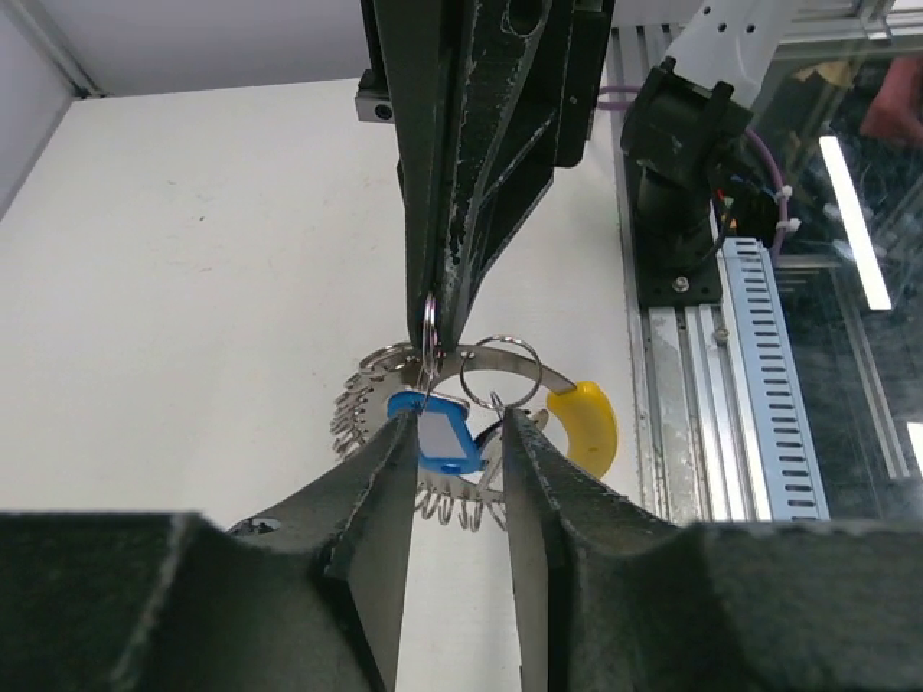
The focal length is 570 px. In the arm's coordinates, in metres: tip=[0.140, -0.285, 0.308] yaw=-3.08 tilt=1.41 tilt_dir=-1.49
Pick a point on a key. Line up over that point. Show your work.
Key: at (444, 437)
Going straight down, the gripper lands at: (521, 585)
Offset right in the picture ≈ -0.009 m
Offset up in the picture ≈ 0.005 m
Picture right, in the arm's axes = (cos(yaw), sin(yaw)) = (cos(-3.08), sin(-3.08)) = (-0.998, -0.062)
Picture up, in the arm's axes = (-sin(yaw), cos(yaw)) = (0.062, -0.998)
Move = offset right × picture right + offset up × picture up = -0.009 × (-0.998, -0.062) + 0.005 × (0.062, -0.998) = (0.009, -0.004) m
Target = tip + move = (0.140, -0.285) + (0.009, -0.004) = (0.149, -0.289) m
Distance to move = √(0.009² + (-0.004)²) = 0.010 m
Already lined up (within 0.02 m)? 0.010 < 0.02, so yes
